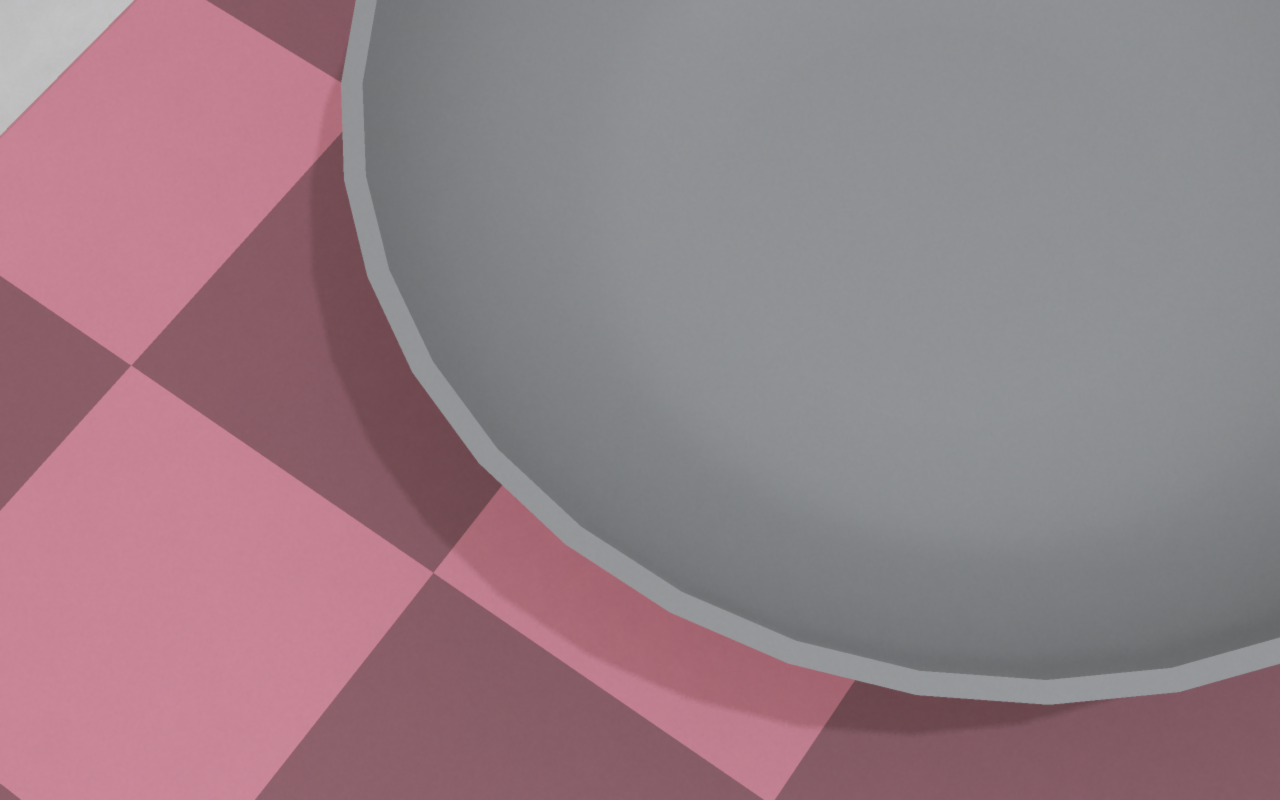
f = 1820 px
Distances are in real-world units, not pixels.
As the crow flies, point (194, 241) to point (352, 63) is 5.3cm.
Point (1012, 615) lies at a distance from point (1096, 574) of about 1.5cm.
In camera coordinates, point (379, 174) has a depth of 25.2cm.
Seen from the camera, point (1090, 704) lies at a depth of 25.8cm.
